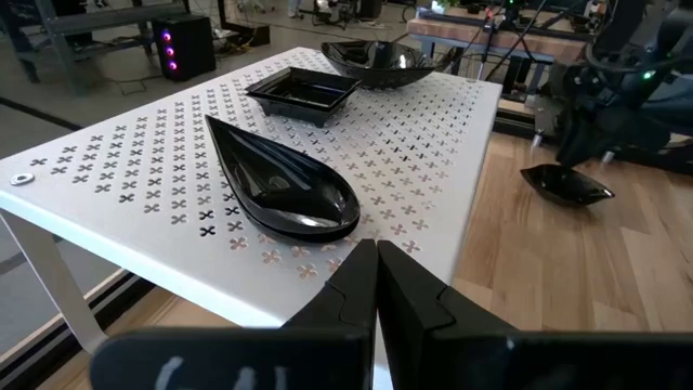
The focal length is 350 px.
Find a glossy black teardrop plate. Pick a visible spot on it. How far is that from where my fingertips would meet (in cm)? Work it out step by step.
Where the fingertips would meet: at (381, 260), depth ≈ 11.0 cm
Glossy black teardrop plate: at (295, 195), depth ≈ 16.1 cm
Ahead = object depth − fingertip depth = 16.1 − 11.0 = 5.1 cm
Right of the fingertips ≈ -3.5 cm
Down from the fingertips ≈ -2.0 cm
Total distance = √(ahead² + right² + down²) = √(5.1² + (-3.5)² + (-2.0)²) = 6.5 cm
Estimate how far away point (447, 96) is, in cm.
30.7
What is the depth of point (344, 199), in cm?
16.2
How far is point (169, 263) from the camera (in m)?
0.136
